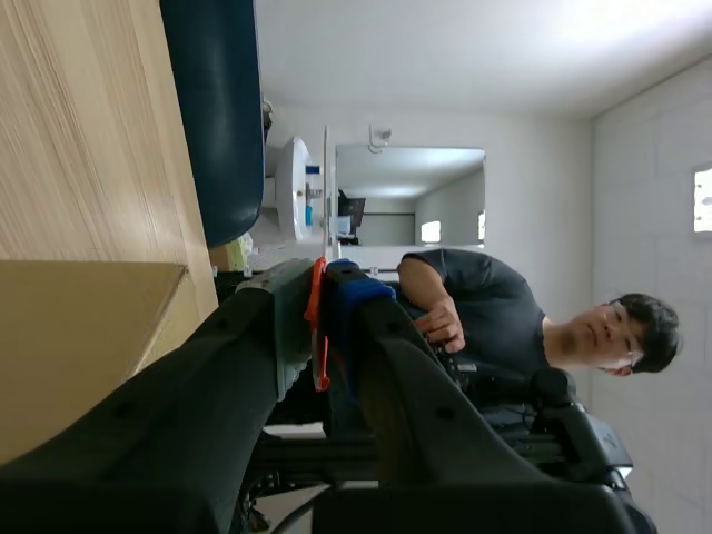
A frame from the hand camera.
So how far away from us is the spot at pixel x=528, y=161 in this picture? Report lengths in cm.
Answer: 263.7 centimeters
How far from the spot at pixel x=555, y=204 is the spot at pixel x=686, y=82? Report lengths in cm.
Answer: 88.6 centimeters
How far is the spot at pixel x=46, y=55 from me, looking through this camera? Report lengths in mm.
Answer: 254 millimeters
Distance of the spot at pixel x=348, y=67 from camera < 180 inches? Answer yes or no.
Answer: yes
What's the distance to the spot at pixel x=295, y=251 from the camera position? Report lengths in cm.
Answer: 248.3 centimeters
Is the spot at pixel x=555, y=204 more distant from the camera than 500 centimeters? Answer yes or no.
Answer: no
